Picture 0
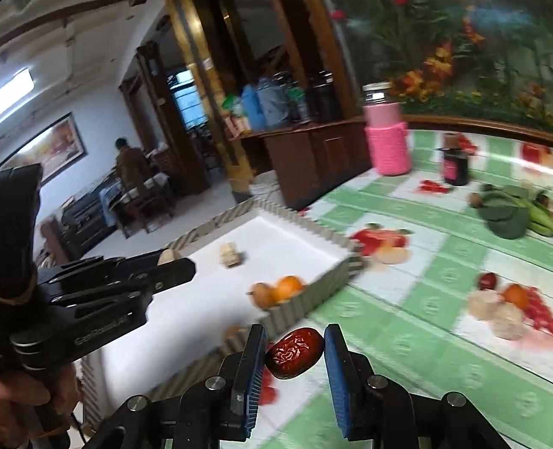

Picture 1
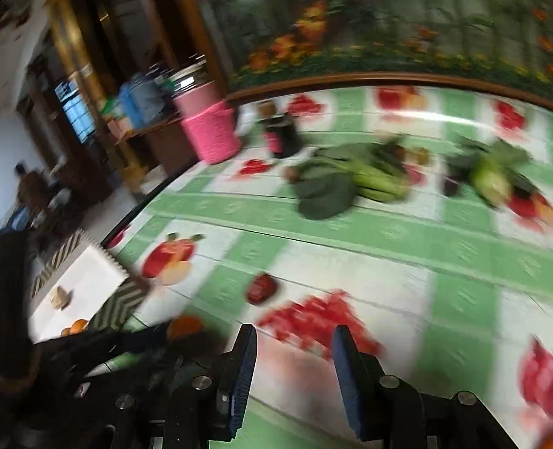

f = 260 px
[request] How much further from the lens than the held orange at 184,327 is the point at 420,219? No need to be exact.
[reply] 5 centimetres.
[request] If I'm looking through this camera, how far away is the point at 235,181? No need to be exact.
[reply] 39 centimetres.
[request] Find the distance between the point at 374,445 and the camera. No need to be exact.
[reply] 10 centimetres.
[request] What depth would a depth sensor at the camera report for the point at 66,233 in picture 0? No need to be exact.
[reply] 336 centimetres.
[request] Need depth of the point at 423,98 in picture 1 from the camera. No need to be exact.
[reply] 35 centimetres.
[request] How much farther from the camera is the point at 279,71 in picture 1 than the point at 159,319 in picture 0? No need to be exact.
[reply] 85 centimetres.
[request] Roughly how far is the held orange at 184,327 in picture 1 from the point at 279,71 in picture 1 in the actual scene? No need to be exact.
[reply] 128 centimetres.
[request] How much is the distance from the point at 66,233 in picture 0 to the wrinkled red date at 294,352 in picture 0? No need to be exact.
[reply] 480 centimetres.
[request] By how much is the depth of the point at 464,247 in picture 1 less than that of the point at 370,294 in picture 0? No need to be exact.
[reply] 6 centimetres.
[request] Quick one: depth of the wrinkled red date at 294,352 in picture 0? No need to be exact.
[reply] 10 centimetres.
